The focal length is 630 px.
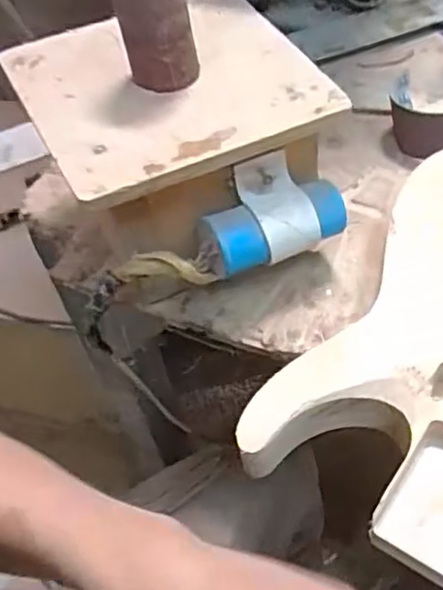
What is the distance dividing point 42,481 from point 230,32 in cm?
36.8

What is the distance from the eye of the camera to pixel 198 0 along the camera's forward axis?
56.1 cm

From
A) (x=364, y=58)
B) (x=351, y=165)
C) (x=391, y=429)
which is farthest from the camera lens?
(x=364, y=58)

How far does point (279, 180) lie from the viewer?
1.570ft

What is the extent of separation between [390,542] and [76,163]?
0.306 meters

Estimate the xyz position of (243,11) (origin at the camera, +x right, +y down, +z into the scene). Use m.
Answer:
(0.022, -0.227, 0.538)

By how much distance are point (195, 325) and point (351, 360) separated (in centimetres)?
14.5

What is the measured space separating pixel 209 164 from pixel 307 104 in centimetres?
8.8

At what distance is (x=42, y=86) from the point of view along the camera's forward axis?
49.5 centimetres

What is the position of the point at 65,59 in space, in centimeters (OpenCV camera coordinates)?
(-10.9, -17.0, 50.6)

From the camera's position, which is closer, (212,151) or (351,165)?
(212,151)

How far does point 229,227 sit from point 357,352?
0.430 feet

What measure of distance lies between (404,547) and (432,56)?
1.907ft

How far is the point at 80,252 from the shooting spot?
57.9cm

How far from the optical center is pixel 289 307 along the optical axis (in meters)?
0.501

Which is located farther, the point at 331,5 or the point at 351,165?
the point at 331,5

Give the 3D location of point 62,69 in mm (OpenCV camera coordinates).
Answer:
(-109, -161, 500)

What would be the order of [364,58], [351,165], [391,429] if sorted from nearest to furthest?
[391,429] → [351,165] → [364,58]

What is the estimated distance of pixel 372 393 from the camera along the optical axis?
1.270 feet

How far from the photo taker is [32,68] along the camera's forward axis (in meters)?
0.509

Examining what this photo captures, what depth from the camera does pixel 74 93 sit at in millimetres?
482

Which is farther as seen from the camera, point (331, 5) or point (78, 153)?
point (331, 5)

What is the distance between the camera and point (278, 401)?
39.4 centimetres
